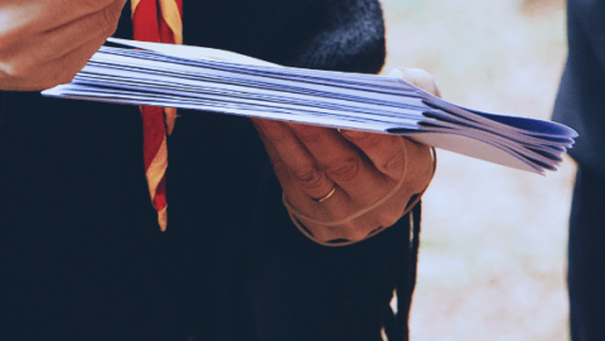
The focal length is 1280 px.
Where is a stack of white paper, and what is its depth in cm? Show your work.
Position in the image: (311, 102)
Edges: (48, 90), (571, 144)
Size in pixels = sqrt((571 - 48)^2 + (144 - 90)^2) = 526 px
Actual size ≈ 23.0 cm
Depth = focal length * actual size / size in pixels = 1280 * 23.0 / 526 = 56.0 cm
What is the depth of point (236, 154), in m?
0.741
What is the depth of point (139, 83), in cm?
56.9
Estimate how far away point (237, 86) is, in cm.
56.1
